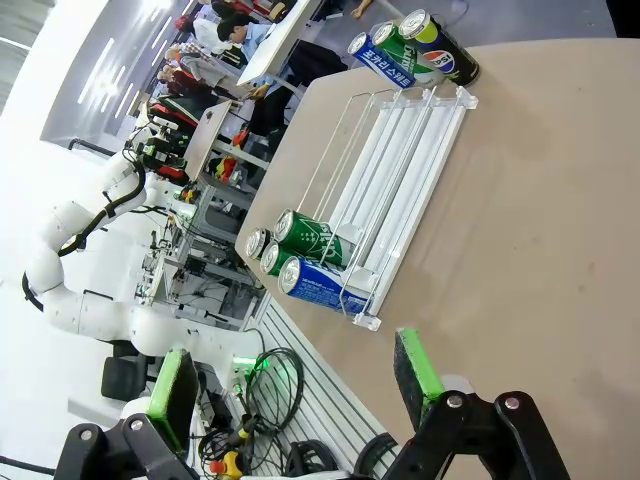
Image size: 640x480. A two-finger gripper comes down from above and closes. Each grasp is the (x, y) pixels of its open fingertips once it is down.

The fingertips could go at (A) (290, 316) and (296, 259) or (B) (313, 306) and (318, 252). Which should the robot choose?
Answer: B

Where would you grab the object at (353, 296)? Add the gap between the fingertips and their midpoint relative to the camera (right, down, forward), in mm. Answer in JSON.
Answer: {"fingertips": [[301, 306], [325, 246]], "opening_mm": 86, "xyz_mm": [-10, 36, 484]}

